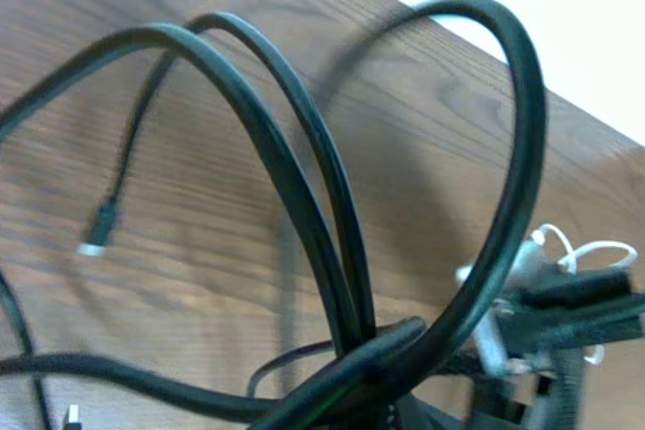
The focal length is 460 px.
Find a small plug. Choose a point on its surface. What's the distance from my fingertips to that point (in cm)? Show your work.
Where the fingertips would meet: pixel (359, 415), depth ≈ 9.5 cm
Small plug: pixel (103, 224), depth ≈ 29.7 cm
Ahead = object depth - fingertip depth = 29.7 - 9.5 = 20.2 cm
Right of the fingertips ≈ -17.0 cm
Down from the fingertips ≈ -5.3 cm
Distance = √(ahead² + right² + down²) = √(20.2² + (-17.0)² + (-5.3)²) = 26.9 cm
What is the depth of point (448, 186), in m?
0.508
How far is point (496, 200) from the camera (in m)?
0.558
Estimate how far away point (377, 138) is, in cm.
45.3
